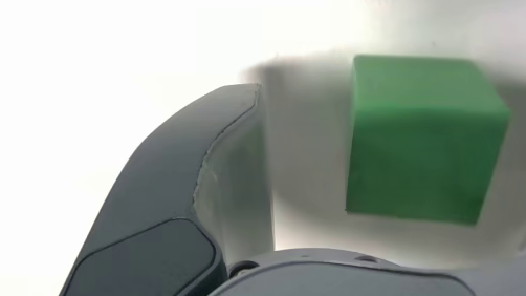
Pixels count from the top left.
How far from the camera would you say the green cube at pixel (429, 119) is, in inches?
The green cube at pixel (429, 119) appears at a camera distance of 4.3 in.
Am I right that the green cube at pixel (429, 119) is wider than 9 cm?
Nope.
